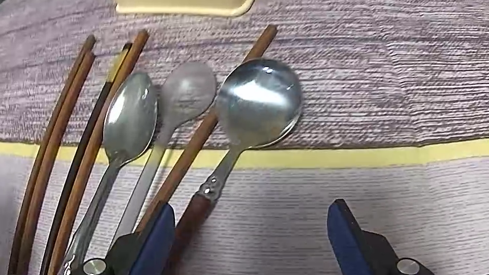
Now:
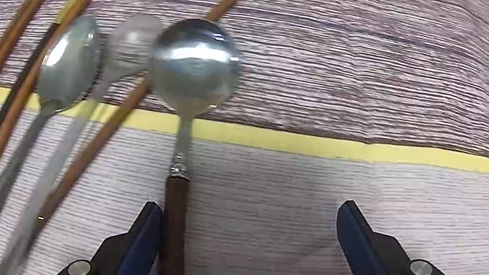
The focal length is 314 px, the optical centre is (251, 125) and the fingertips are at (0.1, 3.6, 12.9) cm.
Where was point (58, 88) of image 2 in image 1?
[123, 140]
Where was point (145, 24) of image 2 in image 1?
[194, 70]
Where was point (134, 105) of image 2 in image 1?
[200, 147]
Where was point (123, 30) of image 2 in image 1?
[175, 79]
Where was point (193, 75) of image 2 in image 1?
[257, 111]
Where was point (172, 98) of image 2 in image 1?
[239, 135]
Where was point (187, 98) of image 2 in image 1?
[253, 133]
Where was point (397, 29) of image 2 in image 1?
[429, 30]
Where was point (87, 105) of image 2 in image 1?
[154, 152]
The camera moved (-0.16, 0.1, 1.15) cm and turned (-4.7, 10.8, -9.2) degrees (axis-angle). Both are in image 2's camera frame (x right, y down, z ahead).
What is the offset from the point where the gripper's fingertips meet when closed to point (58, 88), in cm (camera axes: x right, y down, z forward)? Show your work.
In image 1: (123, 140)
Lens distortion: too large to triangulate
Depth by eye ≈ 13.8 cm
Right of the camera ≈ -9.9 cm
Down from the camera ≈ -1.9 cm
Offset = (right, down, depth) - fingertips = (-9.9, -1.9, 13.8) - (0.1, 3.6, 12.9) = (-10.0, -5.5, 0.9) cm
Between the fingers? no
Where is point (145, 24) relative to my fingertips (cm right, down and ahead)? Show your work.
In image 1: (194, 70)
Lens distortion: too large to triangulate
Depth by eye ≈ 15.8 cm
Right of the camera ≈ -5.8 cm
Down from the camera ≈ -5.6 cm
Offset = (right, down, depth) - fingertips = (-5.8, -5.6, 15.8) - (0.1, 3.6, 12.9) = (-5.9, -9.2, 2.9) cm
Between the fingers? no
